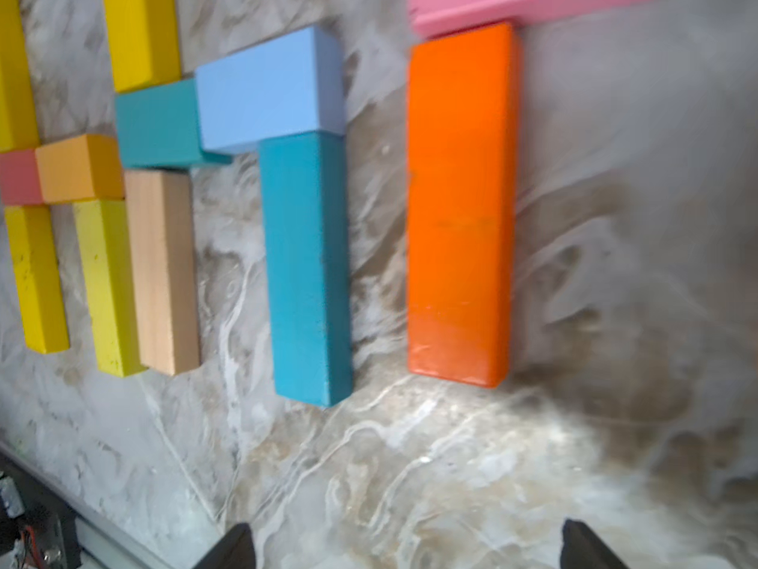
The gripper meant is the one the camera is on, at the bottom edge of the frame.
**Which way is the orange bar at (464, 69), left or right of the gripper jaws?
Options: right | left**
right

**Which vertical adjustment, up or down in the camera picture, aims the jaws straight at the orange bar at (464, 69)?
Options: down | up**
up

